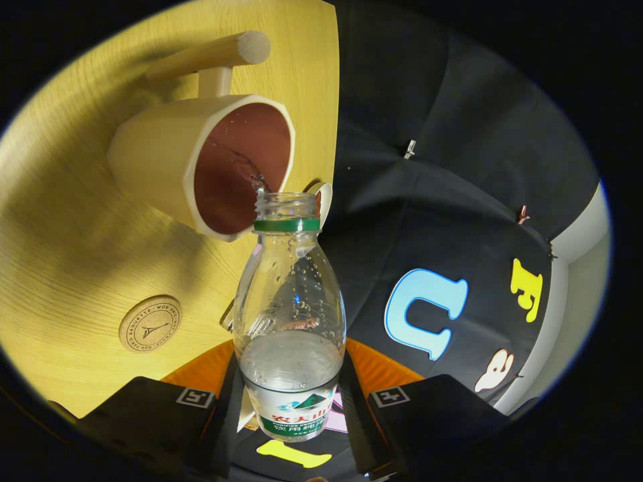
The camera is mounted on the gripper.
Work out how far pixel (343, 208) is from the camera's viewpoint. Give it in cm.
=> Pixel (343, 208) sits 85.2 cm from the camera.
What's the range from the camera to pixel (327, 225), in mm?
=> The z-distance from the camera to pixel (327, 225) is 800 mm.
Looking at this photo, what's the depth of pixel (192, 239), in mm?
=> Looking through the camera, pixel (192, 239) is about 221 mm away.
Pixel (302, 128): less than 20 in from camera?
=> Yes
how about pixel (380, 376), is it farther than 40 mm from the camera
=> Yes
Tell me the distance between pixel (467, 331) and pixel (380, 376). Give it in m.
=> Pixel (467, 331) and pixel (380, 376) are 0.765 m apart.
